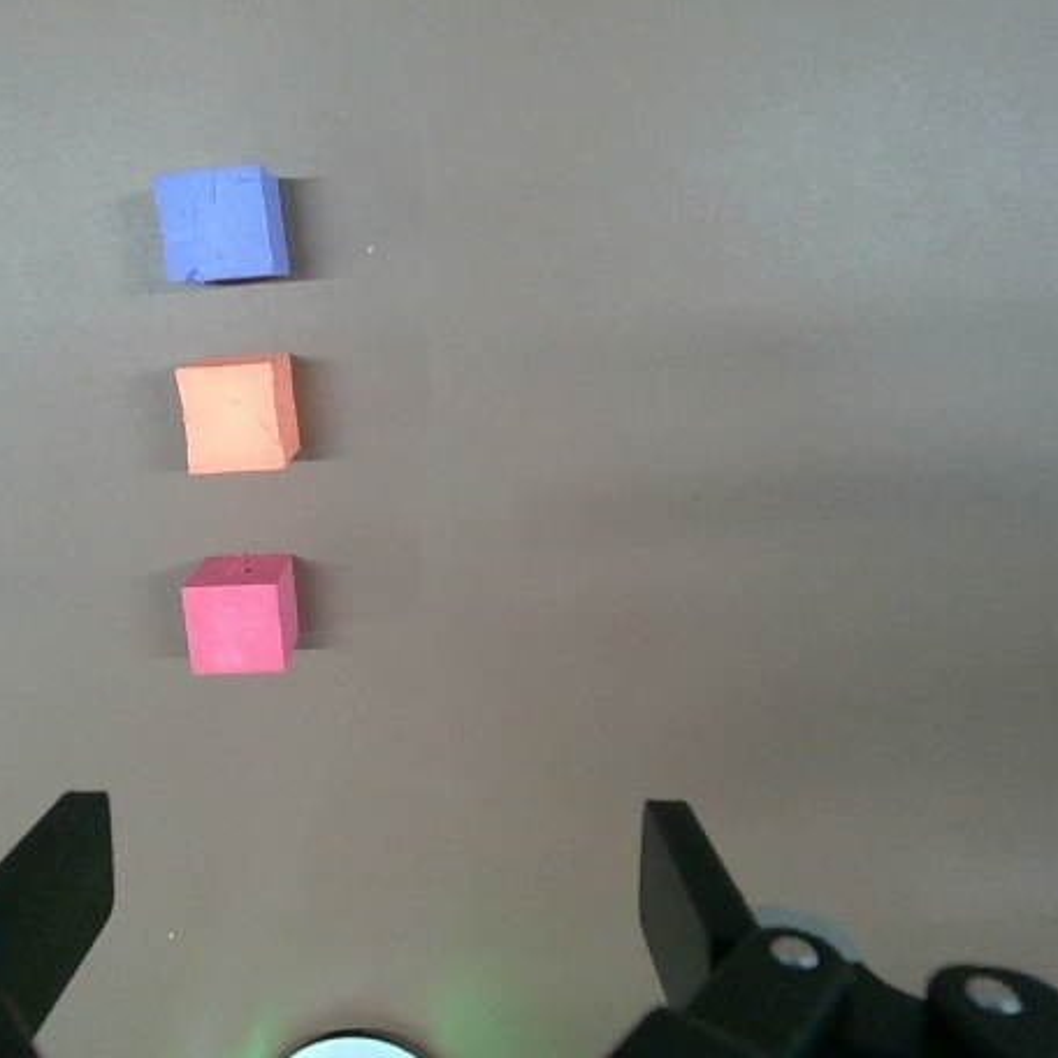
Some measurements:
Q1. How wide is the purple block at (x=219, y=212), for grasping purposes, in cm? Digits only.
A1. 6.7

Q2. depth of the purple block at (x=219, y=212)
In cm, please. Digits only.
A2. 50.0

